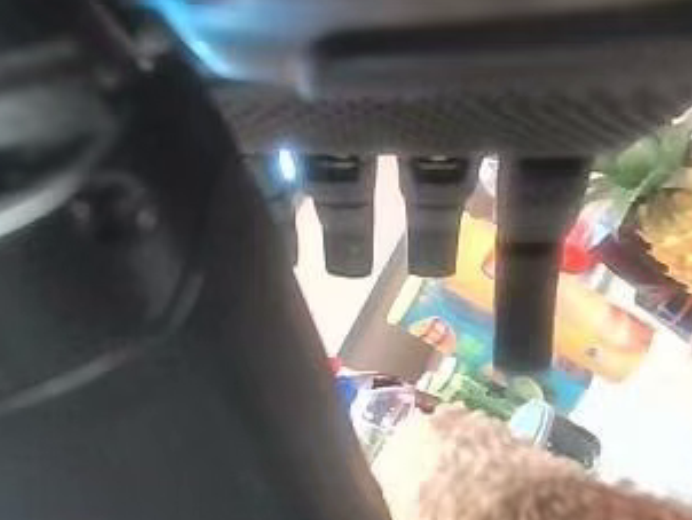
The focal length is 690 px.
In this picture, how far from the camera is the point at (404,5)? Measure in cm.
6
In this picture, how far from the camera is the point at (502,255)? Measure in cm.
14
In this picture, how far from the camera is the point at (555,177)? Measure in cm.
12
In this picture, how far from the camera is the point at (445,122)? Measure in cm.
8
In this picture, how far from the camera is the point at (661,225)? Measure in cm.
38
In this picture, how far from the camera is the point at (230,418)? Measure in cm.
6
